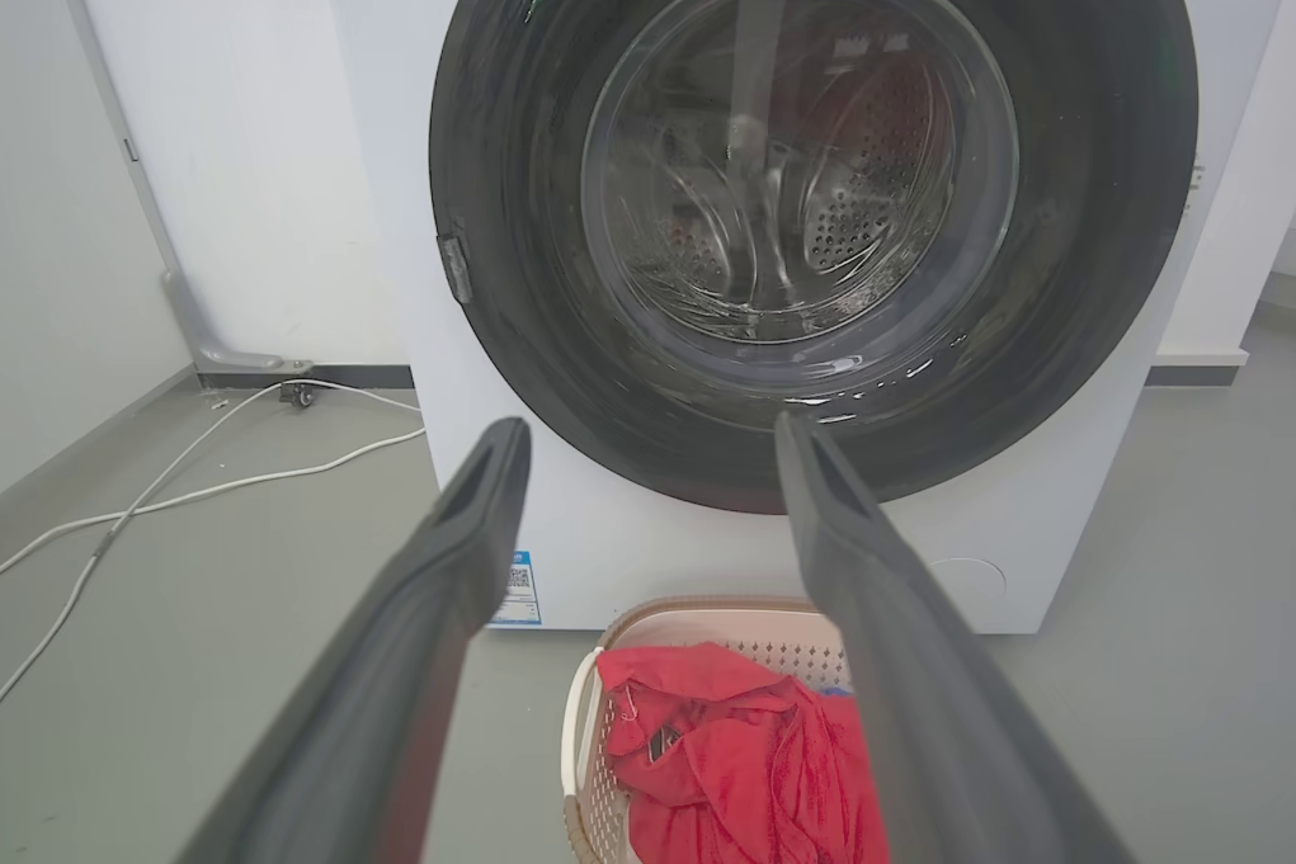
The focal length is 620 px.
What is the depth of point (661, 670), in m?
0.488
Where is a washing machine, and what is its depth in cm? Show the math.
Position in the image: (780, 183)
Opposite edges: (391, 291), (1176, 291)
Span in the image = 1176 − 391 = 785 px
Physical span ≈ 59.6 cm
Distance = focal length × physical span ÷ span in the image = 620 × 59.6 ÷ 785 = 47.1 cm
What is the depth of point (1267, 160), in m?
0.949
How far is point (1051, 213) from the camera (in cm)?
41.2
